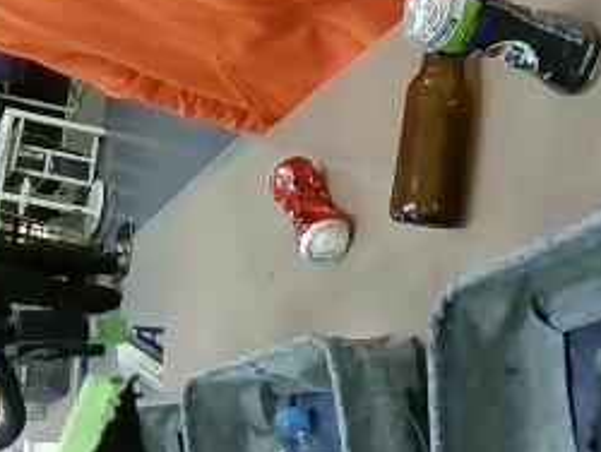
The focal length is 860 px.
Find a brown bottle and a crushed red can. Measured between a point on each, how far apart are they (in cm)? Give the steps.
Brown bottle: at (429, 195), depth ≈ 66.3 cm
Crushed red can: at (320, 227), depth ≈ 81.3 cm
Difference across the image ≈ 9.7 cm
Depth difference = 81.3 - 66.3 = 15.0 cm
Straight-line distance = √(difference across the image² + depth difference²) = √(9.7² + 15.0²) = 17.9 cm
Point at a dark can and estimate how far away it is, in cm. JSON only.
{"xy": [455, 15], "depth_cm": 51.8}
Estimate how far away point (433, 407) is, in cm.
51.3
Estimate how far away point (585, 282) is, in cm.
51.7
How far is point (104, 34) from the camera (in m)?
0.95
